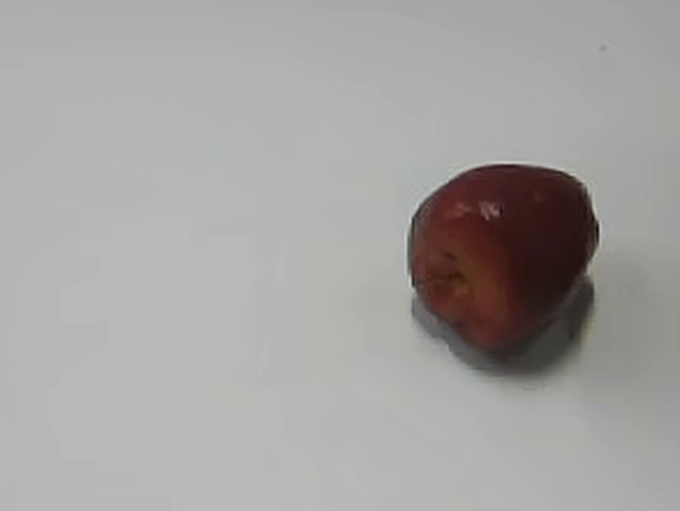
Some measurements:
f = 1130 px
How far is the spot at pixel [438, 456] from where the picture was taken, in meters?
The camera is 0.414 meters from the spot at pixel [438, 456].
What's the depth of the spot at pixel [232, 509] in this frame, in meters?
About 0.398 meters from the camera.
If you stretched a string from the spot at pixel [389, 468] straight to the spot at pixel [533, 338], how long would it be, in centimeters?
Roughly 8.5 centimeters in a straight line.
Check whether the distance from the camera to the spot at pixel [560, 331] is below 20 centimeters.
no
